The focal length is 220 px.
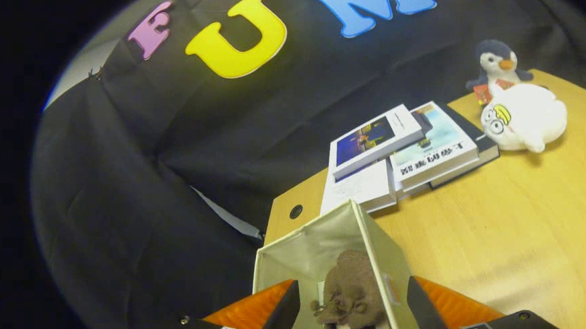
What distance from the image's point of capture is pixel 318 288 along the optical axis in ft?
1.128

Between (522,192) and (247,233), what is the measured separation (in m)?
1.047

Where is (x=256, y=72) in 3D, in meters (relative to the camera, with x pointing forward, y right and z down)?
(0.668, -0.136, -0.344)

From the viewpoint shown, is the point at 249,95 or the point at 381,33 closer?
the point at 381,33

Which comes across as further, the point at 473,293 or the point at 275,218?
the point at 275,218

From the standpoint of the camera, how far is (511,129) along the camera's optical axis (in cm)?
24.5

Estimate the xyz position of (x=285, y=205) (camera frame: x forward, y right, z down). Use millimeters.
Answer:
(746, -27, 158)

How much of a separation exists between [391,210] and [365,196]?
7.1 cm

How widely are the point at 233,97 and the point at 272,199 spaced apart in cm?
50.2

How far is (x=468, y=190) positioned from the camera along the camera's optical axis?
0.302m

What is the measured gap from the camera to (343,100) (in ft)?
2.208

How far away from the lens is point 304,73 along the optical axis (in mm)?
648

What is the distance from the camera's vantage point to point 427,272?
25.0cm

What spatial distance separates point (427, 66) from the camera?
0.542 meters

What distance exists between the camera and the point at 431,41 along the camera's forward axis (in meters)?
0.486

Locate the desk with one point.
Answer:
(556, 229)

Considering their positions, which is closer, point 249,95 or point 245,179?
point 249,95

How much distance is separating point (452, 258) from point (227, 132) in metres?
0.797
